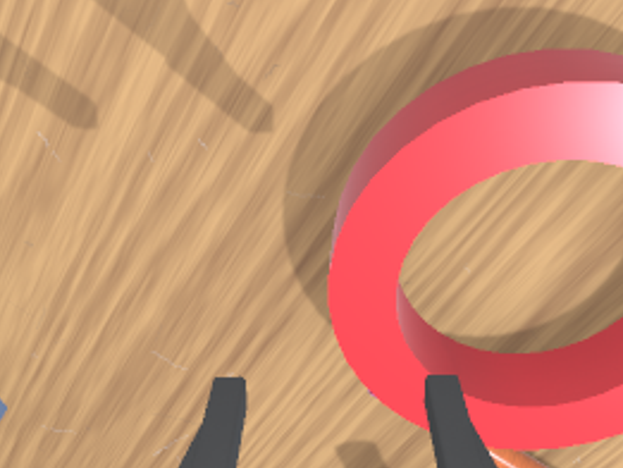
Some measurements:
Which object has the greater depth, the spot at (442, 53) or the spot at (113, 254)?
spot at (113, 254)
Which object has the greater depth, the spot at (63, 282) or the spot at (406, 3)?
spot at (63, 282)
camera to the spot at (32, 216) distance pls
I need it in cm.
21.0
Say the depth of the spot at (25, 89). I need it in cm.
19.1
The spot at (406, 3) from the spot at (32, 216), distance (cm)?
12.0
